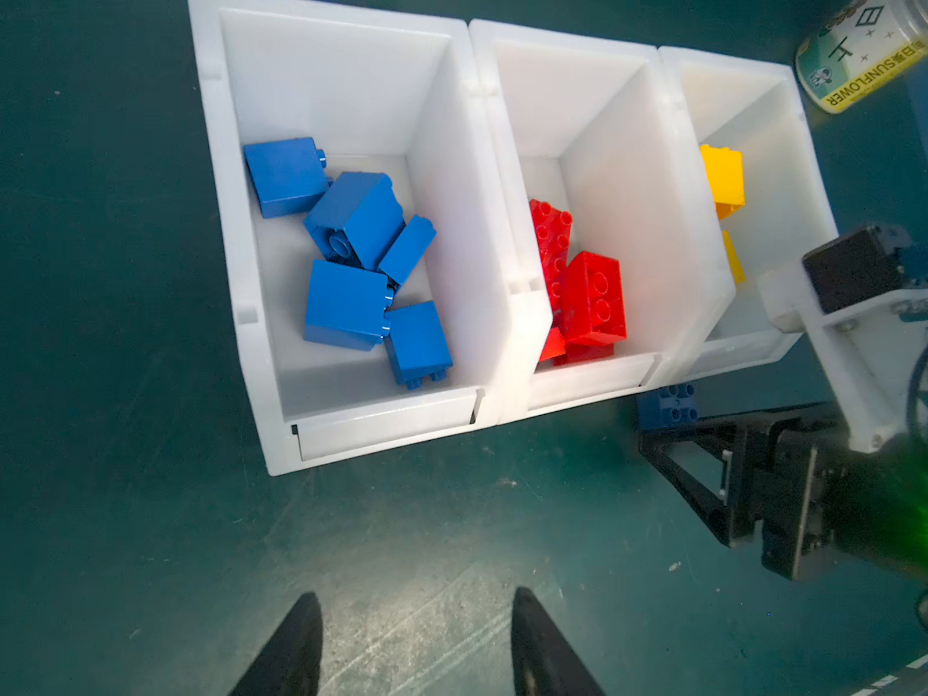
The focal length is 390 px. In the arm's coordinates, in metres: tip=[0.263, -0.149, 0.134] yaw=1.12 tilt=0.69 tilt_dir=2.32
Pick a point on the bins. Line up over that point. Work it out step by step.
Bins: pixel (383, 428)
Spot straight below the gripper: (346, 510)
Offset right in the image ≈ 0.012 m
Offset up in the image ≈ 0.040 m
Image right, in the arm's axes = (cos(yaw), sin(yaw)) = (cos(1.12), sin(1.12)) = (0.436, 0.900)
Image up, in the arm's axes = (-sin(yaw), cos(yaw)) = (-0.900, 0.436)
Move = offset right × image right + offset up × image up = 0.012 × (0.436, 0.900) + 0.040 × (-0.900, 0.436) = (-0.031, 0.028) m
Goal = tip + move = (0.263, -0.149) + (-0.031, 0.028) = (0.232, -0.121) m
Distance to move = √((-0.031)² + 0.028²) = 0.042 m
Lined up before the move (within 0.02 m)? 0.042 ≥ 0.02, so no
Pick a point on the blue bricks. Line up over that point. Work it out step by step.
Blue bricks: pixel (352, 265)
Spot straight below the gripper: (346, 510)
Offset right in the image ≈ -0.002 m
Offset up in the image ≈ 0.123 m
Image right, in the arm's axes = (cos(yaw), sin(yaw)) = (cos(1.12), sin(1.12)) = (0.436, 0.900)
Image up, in the arm's axes = (-sin(yaw), cos(yaw)) = (-0.900, 0.436)
Move = offset right × image right + offset up × image up = -0.002 × (0.436, 0.900) + 0.123 × (-0.900, 0.436) = (-0.112, 0.052) m
Goal = tip + move = (0.263, -0.149) + (-0.112, 0.052) = (0.151, -0.097) m
Distance to move = √((-0.112)² + 0.052²) = 0.123 m
Lined up before the move (within 0.02 m)? 0.123 ≥ 0.02, so no
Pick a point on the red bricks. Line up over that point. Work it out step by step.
Red bricks: pixel (590, 302)
Spot straight below the gripper: (346, 510)
Offset right in the image ≈ 0.139 m
Offset up in the image ≈ 0.110 m
Image right, in the arm's axes = (cos(yaw), sin(yaw)) = (cos(1.12), sin(1.12)) = (0.436, 0.900)
Image up, in the arm's axes = (-sin(yaw), cos(yaw)) = (-0.900, 0.436)
Move = offset right × image right + offset up × image up = 0.139 × (0.436, 0.900) + 0.110 × (-0.900, 0.436) = (-0.038, 0.173) m
Goal = tip + move = (0.263, -0.149) + (-0.038, 0.173) = (0.225, 0.024) m
Distance to move = √((-0.038)² + 0.173²) = 0.177 m
Lined up before the move (within 0.02 m)? 0.177 ≥ 0.02, so no
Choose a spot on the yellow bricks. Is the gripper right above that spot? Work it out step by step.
Yellow bricks: pixel (724, 180)
Spot straight below the gripper: (346, 510)
Offset right in the image ≈ 0.252 m
Offset up in the image ≈ 0.201 m
Image right, in the arm's axes = (cos(yaw), sin(yaw)) = (cos(1.12), sin(1.12)) = (0.436, 0.900)
Image up, in the arm's axes = (-sin(yaw), cos(yaw)) = (-0.900, 0.436)
Move = offset right × image right + offset up × image up = 0.252 × (0.436, 0.900) + 0.201 × (-0.900, 0.436) = (-0.071, 0.314) m
Goal = tip + move = (0.263, -0.149) + (-0.071, 0.314) = (0.192, 0.165) m
Distance to move = √((-0.071)² + 0.314²) = 0.322 m
Lined up (within 0.02 m)? 0.322 ≥ 0.02, so no
